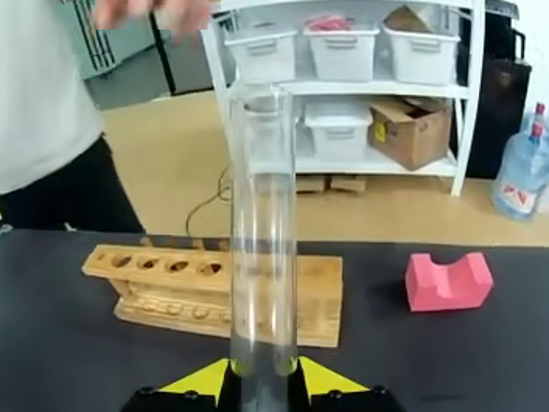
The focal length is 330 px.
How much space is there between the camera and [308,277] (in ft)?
0.772

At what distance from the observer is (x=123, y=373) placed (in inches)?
10.67

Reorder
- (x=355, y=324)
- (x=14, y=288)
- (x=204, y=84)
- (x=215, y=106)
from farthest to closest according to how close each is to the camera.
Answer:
(x=204, y=84)
(x=215, y=106)
(x=14, y=288)
(x=355, y=324)

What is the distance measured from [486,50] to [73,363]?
6.247ft

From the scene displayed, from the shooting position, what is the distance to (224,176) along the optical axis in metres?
1.957

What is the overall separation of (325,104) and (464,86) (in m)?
0.679

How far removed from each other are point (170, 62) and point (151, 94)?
1.450ft

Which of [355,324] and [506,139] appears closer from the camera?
[355,324]

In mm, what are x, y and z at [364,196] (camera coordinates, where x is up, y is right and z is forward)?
(52, 451, 1612)

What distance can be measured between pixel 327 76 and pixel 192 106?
200.9 centimetres

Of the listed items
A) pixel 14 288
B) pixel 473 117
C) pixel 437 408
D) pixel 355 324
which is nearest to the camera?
pixel 437 408

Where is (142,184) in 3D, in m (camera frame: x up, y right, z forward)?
(0.158, -0.870, 2.054)

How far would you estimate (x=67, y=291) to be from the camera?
36.6 centimetres

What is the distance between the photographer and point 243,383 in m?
0.092

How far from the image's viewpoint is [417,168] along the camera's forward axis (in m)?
1.475

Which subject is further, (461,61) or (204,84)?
(204,84)

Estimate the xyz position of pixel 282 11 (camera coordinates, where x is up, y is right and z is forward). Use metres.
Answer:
(1.047, 0.041, 1.539)

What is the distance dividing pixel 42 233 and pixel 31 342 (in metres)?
0.235

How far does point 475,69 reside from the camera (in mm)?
1121

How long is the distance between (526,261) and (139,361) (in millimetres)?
452

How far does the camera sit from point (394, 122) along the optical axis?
4.260 feet

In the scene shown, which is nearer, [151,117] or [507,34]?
[507,34]

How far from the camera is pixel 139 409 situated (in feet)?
0.218
